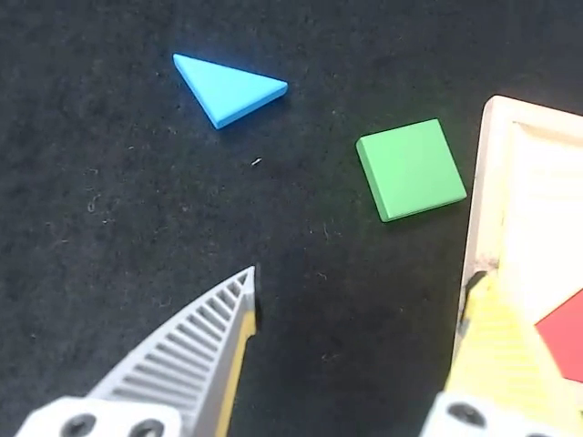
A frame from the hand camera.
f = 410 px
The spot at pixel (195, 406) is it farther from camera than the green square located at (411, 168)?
no

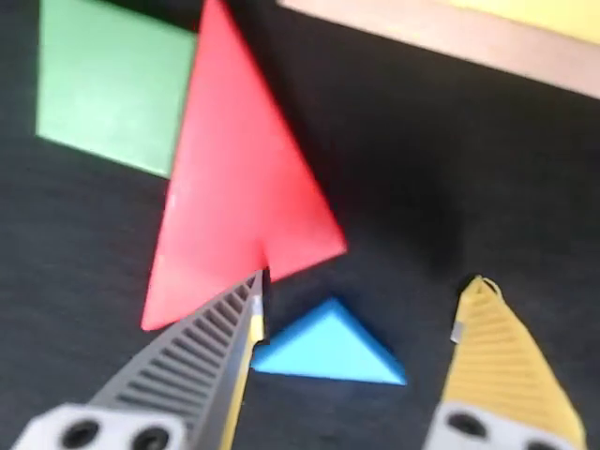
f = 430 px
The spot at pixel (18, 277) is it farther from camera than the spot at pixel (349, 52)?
yes

